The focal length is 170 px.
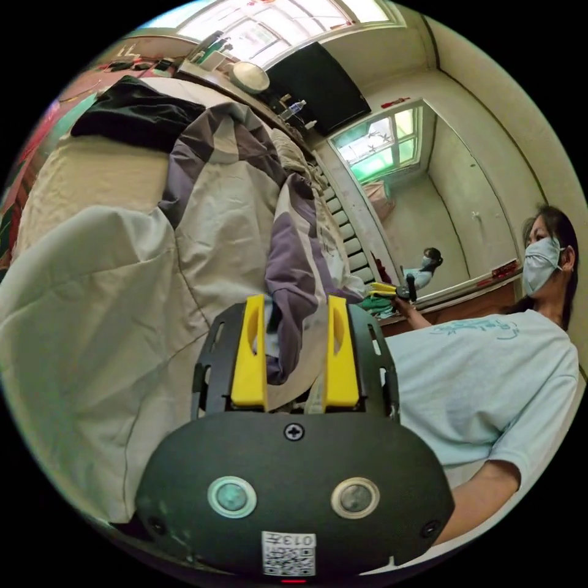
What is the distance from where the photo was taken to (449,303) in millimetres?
1058

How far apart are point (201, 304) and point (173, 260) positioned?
6.1cm

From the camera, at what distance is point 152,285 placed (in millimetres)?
125

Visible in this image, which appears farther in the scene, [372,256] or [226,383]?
[372,256]

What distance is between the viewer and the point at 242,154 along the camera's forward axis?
0.313 metres

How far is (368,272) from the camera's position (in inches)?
46.66

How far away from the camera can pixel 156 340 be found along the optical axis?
0.127 m

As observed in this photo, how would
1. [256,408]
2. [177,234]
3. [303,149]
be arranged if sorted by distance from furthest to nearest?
[303,149]
[177,234]
[256,408]

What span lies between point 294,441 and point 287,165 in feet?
2.506

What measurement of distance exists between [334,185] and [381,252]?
65.2 cm

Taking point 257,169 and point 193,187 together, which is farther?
point 257,169

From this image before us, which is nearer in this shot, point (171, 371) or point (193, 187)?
point (171, 371)

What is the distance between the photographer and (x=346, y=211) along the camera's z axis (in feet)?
3.910

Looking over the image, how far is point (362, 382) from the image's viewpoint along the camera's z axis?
68mm

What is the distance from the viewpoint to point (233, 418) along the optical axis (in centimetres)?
4.8

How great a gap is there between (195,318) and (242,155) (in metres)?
0.384

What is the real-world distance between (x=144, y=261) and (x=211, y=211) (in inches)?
6.45

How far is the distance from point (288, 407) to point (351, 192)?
145.7cm

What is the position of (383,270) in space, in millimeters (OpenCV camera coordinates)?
(621, -199, 1138)

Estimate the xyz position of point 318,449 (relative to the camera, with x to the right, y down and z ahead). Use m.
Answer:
(0.007, 0.046, 0.041)

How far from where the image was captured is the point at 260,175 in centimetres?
34.5

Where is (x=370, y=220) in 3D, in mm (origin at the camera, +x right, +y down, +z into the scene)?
(559, -591, 1173)

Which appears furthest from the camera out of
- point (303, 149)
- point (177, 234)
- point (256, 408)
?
point (303, 149)
